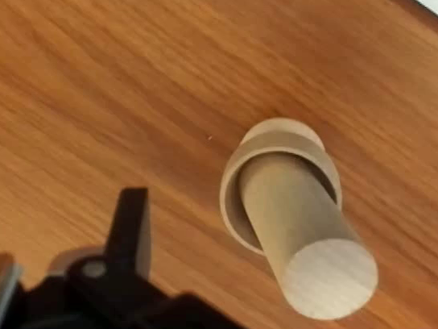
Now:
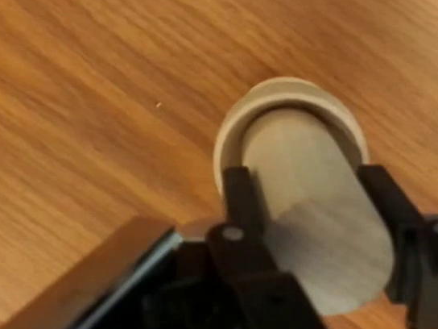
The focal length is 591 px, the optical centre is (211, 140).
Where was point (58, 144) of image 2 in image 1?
[124, 172]
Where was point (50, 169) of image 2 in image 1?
[118, 193]
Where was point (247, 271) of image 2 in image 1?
on the gripper
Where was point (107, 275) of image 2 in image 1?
on the gripper
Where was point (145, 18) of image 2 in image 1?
[197, 67]
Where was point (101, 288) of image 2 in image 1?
on the gripper
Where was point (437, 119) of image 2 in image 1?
out of view
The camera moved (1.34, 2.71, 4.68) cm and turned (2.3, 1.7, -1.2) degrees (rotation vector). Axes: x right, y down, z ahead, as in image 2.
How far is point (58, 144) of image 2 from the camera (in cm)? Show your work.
Match in image 1: (124, 172)
Lens distortion: small
Corrected for the turn = (124, 172) rotated by (-2.3, -1.7, 1.2) degrees = (105, 194)
Disparity in y = 194 - 144 = 50 px
Pixels from centre = 194 - 140 = 54 px
Depth = (focal length × move down - pixels from centre × move ahead) / disparity = (591 × 2.71 - 54 × 4.68) / 50 = (1601.61 - 252.72) / 50 = 1348.89 / 50 = 27.0 cm
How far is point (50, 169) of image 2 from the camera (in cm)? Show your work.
Match in image 1: (118, 193)
Lens distortion: small
Corrected for the turn = (118, 193) rotated by (-2.3, -1.7, 1.2) degrees = (98, 215)
Disparity in x = 98 - 50 = 48 px
Pixels from centre = 98 - 211 = -113 px
Depth = (focal length × move right - pixels from centre × move ahead) / disparity = (591 × 1.34 - (-113) × 4.68) / 48 = (791.94 - (-528.84)) / 48 = 1320.78 / 48 = 27.5 cm
